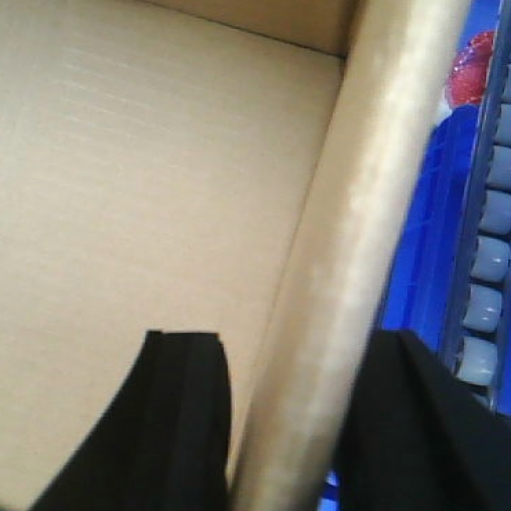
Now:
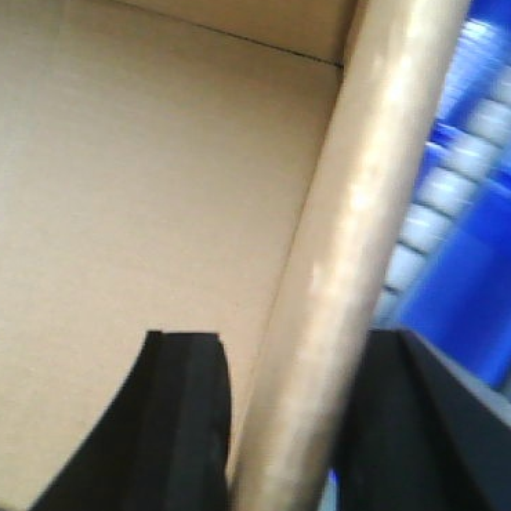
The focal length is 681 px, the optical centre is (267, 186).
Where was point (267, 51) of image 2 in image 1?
[269, 47]
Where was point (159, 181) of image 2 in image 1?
[162, 178]
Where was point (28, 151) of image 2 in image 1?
[30, 148]
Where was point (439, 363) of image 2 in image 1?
on the gripper
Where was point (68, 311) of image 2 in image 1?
[71, 308]
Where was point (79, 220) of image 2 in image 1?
[82, 217]
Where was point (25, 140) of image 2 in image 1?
[27, 137]
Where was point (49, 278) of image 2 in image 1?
[52, 275]
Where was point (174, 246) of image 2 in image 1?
[177, 243]
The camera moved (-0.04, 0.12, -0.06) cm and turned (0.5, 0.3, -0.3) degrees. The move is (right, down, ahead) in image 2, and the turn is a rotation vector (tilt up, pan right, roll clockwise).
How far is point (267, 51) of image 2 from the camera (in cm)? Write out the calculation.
In image 1: (269, 47)
Lens distortion: small
With the camera's turn undone = (269, 47) rotated by (-0.5, -0.3, 0.3) degrees = (266, 53)
Parallax in y = 53 - 51 = 2 px, too small to triangulate
Depth by eye ≈ 31.3 cm
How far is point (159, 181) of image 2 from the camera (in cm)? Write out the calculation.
In image 1: (162, 178)
Lens distortion: small
With the camera's turn undone = (162, 178) rotated by (-0.5, -0.3, 0.3) degrees = (158, 183)
Parallax in y = 183 - 181 = 2 px, too small to triangulate
Depth by eye ≈ 31.4 cm
